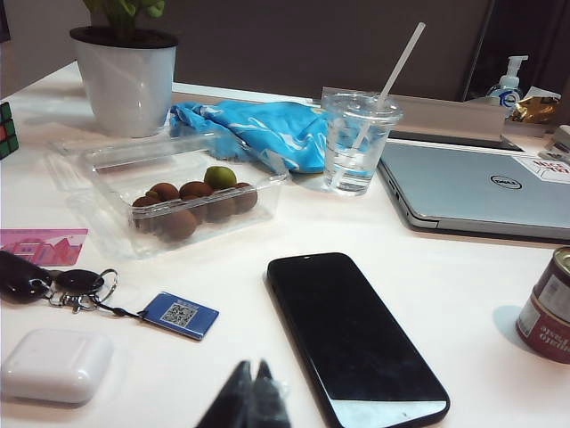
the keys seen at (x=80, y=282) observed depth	0.30 meters
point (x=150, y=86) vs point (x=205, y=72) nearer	Point (x=150, y=86)
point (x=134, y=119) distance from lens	0.53 meters
